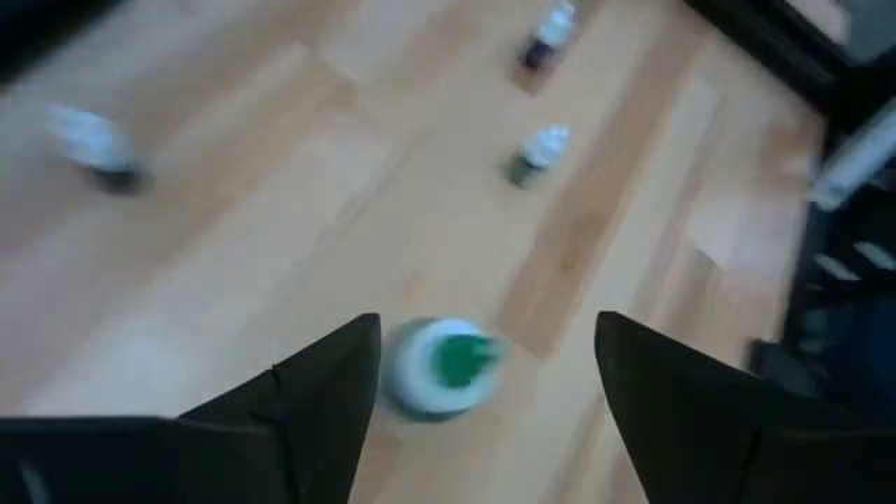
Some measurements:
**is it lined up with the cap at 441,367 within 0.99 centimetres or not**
No.

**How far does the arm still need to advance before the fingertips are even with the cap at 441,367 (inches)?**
0.7 inches in the pointing direction.

